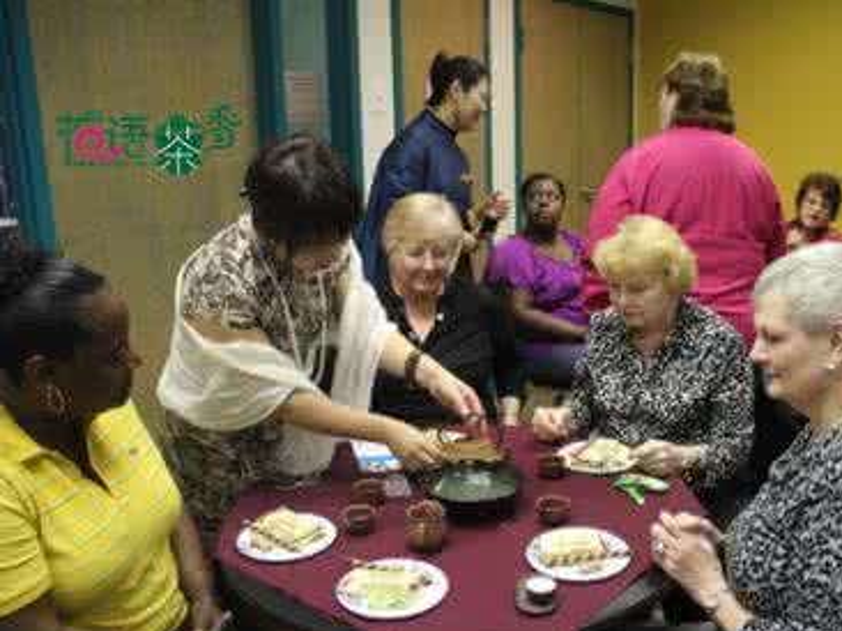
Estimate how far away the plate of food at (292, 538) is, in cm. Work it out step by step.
Edges: (236, 535), (337, 535)
True size ≈ 19.5 cm
Size in the image = 337 − 236 = 101 px
Focal length ≈ 900 px
Distance = focal length × true size ÷ size in the image = 900 × 19.5 ÷ 101 = 173.8 cm
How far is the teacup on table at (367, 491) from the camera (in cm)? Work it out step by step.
Edges: (353, 492), (384, 492)
True size ≈ 6.7 cm
Size in the image = 384 − 353 = 31 px
Distance = focal length × true size ÷ size in the image = 900 × 6.7 ÷ 31 = 194.5 cm
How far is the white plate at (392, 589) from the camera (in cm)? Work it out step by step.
Edges: (334, 595), (450, 584)
True size ≈ 19.8 cm
Size in the image = √((450 − 334)² + (595 − 584)²) = 117 px
Distance = focal length × true size ÷ size in the image = 900 × 19.8 ÷ 117 = 152.3 cm
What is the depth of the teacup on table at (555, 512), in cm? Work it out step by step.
Edges: (535, 509), (570, 509)
True size ≈ 7.1 cm
Size in the image = 570 − 535 = 35 px
Distance = focal length × true size ÷ size in the image = 900 × 7.1 ÷ 35 = 182.6 cm
